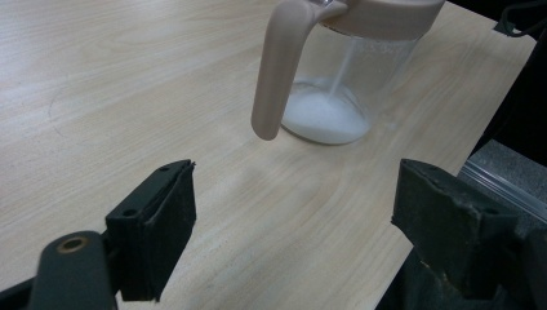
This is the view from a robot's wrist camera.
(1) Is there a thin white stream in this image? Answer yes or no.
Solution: Yes
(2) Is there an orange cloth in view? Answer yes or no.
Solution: No
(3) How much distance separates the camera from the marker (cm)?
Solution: No marker in view
